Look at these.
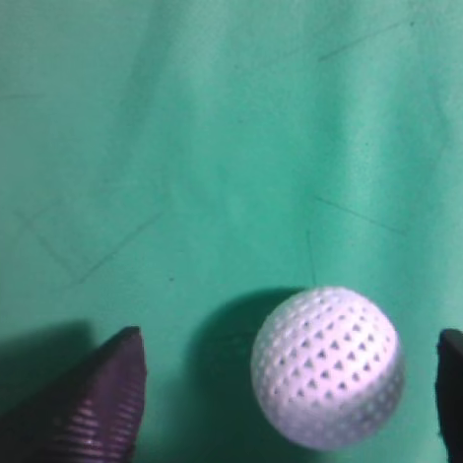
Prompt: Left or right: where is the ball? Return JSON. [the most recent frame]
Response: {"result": "right"}

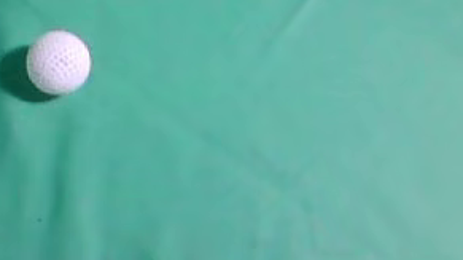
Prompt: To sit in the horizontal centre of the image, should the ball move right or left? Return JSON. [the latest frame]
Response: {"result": "right"}

